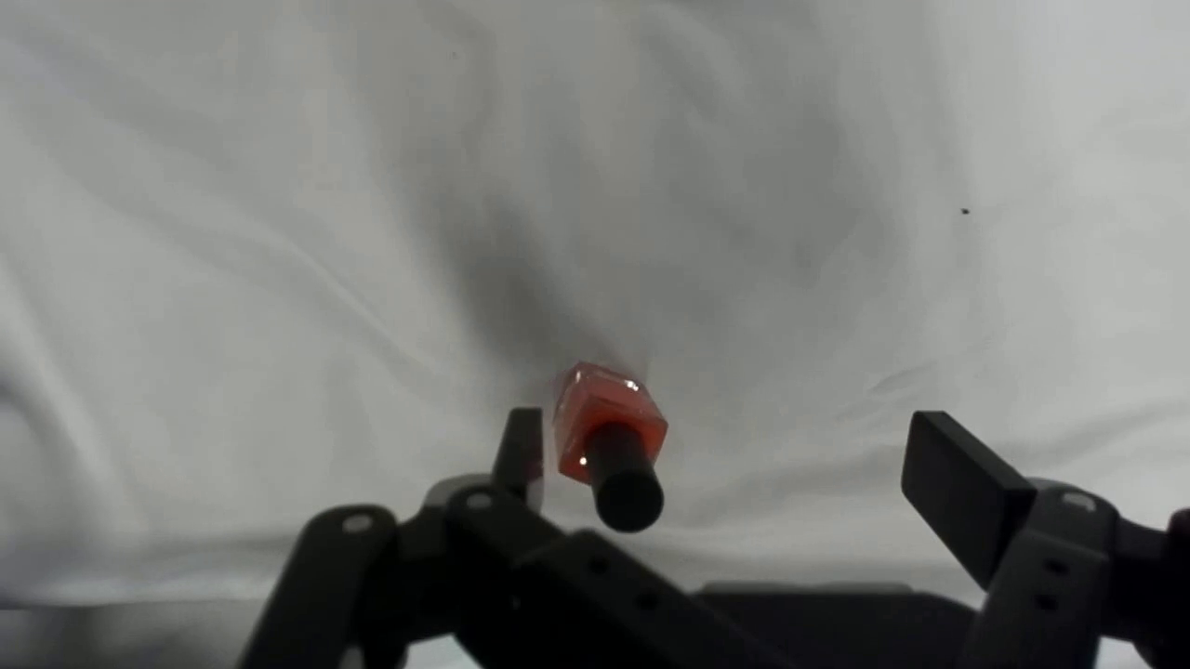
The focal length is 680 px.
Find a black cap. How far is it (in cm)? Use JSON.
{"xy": [629, 500], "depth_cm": 16.6}
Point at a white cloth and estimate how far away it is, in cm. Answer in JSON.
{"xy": [365, 205], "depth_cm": 22.3}
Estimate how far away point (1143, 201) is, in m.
0.249
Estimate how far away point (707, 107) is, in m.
0.226
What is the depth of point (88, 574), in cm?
23.5
